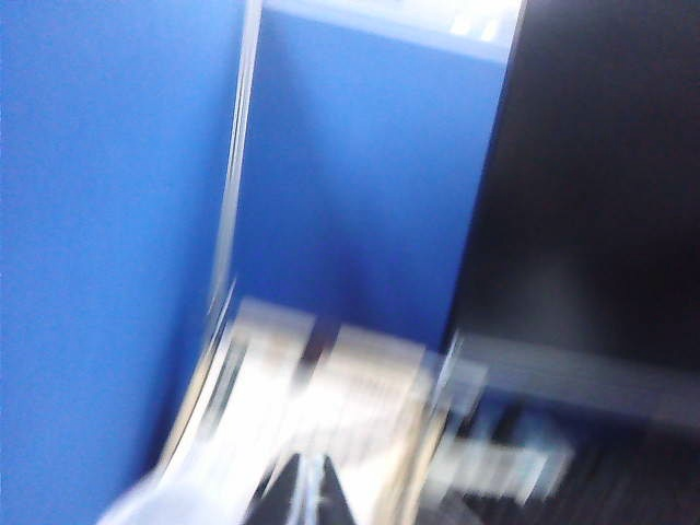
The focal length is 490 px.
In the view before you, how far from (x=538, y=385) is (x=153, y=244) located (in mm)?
377

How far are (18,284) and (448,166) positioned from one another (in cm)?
43.7

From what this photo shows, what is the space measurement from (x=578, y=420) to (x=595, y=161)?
340 mm

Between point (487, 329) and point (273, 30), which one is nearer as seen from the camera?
point (487, 329)

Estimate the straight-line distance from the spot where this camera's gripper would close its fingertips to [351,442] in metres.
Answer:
0.291

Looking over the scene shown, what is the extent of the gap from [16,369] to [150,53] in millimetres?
186

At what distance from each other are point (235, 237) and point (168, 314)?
17.7 cm

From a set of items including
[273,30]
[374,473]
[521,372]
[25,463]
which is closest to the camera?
[25,463]

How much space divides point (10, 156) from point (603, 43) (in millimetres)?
393

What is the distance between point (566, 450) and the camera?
0.543m

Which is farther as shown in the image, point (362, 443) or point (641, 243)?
point (641, 243)

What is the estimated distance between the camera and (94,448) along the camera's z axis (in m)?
0.300

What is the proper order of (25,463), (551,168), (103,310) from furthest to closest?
1. (551,168)
2. (103,310)
3. (25,463)

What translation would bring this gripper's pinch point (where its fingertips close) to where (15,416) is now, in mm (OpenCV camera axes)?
(-137, 27, 116)

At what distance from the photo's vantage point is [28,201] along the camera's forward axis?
0.198m

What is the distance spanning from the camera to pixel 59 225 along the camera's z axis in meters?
0.222

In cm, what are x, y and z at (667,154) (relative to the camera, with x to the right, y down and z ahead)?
(24.8, -8.8, 40.1)

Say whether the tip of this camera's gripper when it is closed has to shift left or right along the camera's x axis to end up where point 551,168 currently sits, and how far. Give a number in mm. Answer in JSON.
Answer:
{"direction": "right", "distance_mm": 165}

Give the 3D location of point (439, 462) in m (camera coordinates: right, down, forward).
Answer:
(0.076, 0.188, 0.473)

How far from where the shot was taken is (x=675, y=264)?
42.2 cm

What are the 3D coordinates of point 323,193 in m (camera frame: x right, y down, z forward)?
(-0.040, -0.079, 0.555)

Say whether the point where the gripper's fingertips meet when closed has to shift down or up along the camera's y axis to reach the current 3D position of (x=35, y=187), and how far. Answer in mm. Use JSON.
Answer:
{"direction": "up", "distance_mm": 69}

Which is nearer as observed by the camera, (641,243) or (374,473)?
(374,473)

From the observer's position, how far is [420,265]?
576 mm

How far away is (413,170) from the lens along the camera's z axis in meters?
0.549

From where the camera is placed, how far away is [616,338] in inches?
17.19

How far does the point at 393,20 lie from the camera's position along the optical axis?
514 mm
